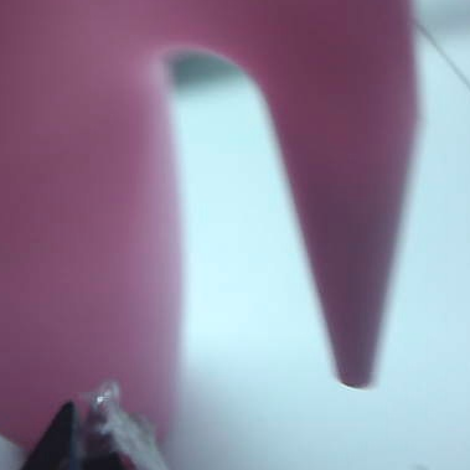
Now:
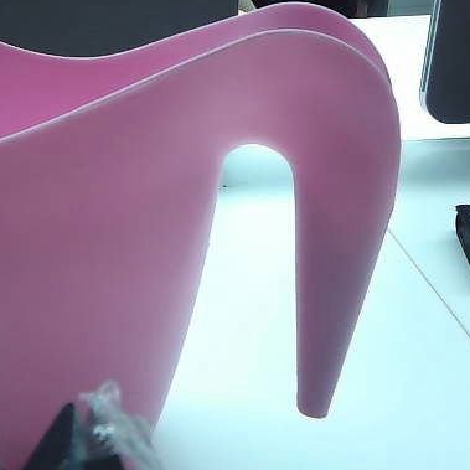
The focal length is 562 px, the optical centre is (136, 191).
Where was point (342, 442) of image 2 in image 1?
[409, 384]
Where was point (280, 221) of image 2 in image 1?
hidden
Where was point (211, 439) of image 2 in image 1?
[248, 391]
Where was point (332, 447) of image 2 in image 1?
[396, 391]
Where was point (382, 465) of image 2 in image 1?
[460, 412]
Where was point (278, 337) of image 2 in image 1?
hidden
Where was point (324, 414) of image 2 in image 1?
[365, 382]
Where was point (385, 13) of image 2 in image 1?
out of view
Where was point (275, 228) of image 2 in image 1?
hidden
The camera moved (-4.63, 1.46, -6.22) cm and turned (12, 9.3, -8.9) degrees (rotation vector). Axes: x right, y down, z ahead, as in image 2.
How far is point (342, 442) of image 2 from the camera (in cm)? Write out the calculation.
Same point in image 1: (409, 384)
Lens distortion: small
Corrected for the turn = (409, 384) rotated by (-12, -9.3, 8.9) degrees = (283, 547)
Parallax in y = 547 - 442 = 105 px
Pixels from centre = 547 - 191 = 356 px
Depth = (focal length * move down - pixels from centre * move ahead) / parallax = (562 * 1.46 - 356 * (-6.22)) / 105 = (820.52 - (-2214.32)) / 105 = 3034.84 / 105 = 28.9 cm
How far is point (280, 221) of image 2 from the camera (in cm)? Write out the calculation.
Same point in image 1: hidden, so can't triangulate
Estimated depth ~ 50.2 cm
